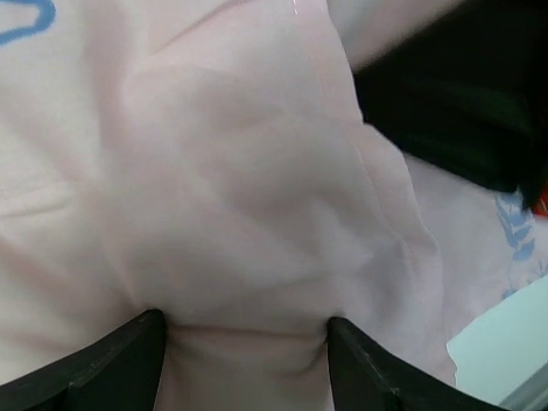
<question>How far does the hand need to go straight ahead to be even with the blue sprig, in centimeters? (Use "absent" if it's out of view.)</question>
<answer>9.7 centimetres.</answer>
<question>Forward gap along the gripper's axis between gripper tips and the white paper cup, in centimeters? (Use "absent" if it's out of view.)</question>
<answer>absent</answer>
